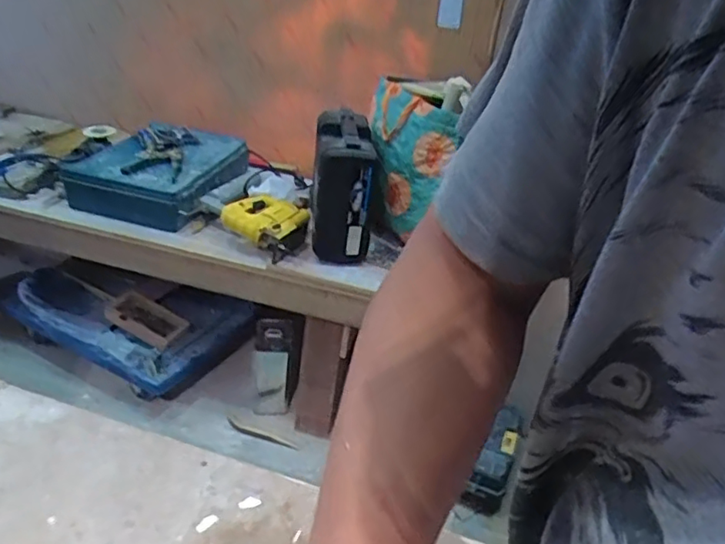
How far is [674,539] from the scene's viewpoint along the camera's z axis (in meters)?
0.259

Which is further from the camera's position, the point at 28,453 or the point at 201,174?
the point at 201,174

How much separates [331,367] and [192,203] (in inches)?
22.32

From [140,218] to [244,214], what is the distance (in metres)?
0.267

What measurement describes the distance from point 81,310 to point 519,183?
1.854 m

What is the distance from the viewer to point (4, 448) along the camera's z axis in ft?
2.176

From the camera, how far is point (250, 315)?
191.2 centimetres

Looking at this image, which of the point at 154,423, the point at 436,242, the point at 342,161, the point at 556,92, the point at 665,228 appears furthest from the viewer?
the point at 154,423

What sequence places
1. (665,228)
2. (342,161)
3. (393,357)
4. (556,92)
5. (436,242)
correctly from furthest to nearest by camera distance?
(342,161) > (436,242) > (393,357) > (556,92) > (665,228)

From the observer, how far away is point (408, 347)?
30.0cm

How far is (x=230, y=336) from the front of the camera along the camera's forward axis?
1855 mm

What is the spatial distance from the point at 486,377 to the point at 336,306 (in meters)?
1.120

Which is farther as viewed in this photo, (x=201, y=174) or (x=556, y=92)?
(x=201, y=174)

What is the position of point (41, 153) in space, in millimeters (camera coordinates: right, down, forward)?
(-991, -364, 1834)

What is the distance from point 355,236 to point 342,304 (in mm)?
165

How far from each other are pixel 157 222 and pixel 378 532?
1419mm

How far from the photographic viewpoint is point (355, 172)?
52.32 inches

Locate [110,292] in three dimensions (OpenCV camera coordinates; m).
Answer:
(-0.812, 0.066, 1.916)

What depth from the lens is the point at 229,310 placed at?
1891mm

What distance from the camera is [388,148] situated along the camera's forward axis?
1.526m

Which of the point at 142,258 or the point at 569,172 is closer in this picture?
the point at 569,172

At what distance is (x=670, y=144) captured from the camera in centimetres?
20.8

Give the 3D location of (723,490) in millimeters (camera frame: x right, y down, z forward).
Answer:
(151, 91, 248)
